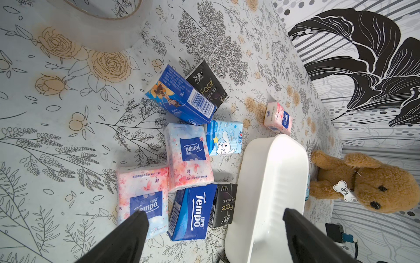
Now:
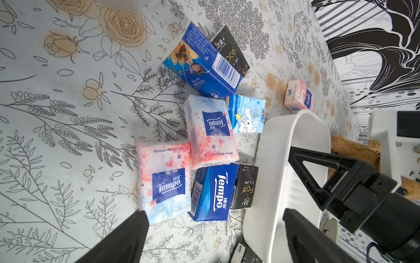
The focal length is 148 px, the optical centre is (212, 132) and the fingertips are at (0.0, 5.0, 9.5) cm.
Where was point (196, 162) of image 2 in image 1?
[172, 186]
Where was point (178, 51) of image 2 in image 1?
[156, 89]
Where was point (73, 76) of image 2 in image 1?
[60, 111]
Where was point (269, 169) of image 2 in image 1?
[247, 188]
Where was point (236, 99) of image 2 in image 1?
[214, 124]
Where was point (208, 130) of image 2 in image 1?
[184, 156]
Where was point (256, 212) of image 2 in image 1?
[236, 228]
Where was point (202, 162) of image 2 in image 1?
[177, 186]
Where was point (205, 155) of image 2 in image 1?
[180, 180]
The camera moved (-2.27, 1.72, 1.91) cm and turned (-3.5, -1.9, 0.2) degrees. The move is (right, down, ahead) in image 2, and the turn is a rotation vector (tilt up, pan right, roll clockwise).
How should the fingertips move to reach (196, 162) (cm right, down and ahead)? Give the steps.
Match in image 1: (172, 186)
Lens distortion: small
With the camera's turn undone = (172, 186) rotated by (3.5, 1.9, -0.2) degrees = (178, 176)
Shift in x = 178 - 196 = -18 px
Pixels from centre = 178 - 212 = -34 px
Depth = (focal length · move right - pixels from centre · move ahead) / shift = (148 · (-2.27) - (-34) · 1.91) / (-18) = (-335.96 - (-64.94)) / (-18) = -271.02 / (-18) = 15.1 cm
Right of the camera ≈ -1.6 cm
Down from the camera ≈ 2.9 cm
From the fingertips = (right, down, depth) - fingertips = (-1.6, 2.9, 15.1) - (0.0, 5.0, 9.5) = (-1.6, -2.1, 5.6) cm
If I closed now, would that point be between the fingertips? no
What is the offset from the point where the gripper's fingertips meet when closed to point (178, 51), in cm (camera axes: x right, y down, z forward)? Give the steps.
Match in image 1: (156, 89)
Lens distortion: small, but non-square pixels can throw off triangulation
Depth ≈ 13.4 cm
Right of the camera ≈ -3.1 cm
Down from the camera ≈ -6.8 cm
From the fingertips = (right, down, depth) - fingertips = (-3.1, -6.8, 13.4) - (0.0, 5.0, 9.5) = (-3.1, -11.8, 3.9) cm
If I closed now, would that point be between the fingertips? no
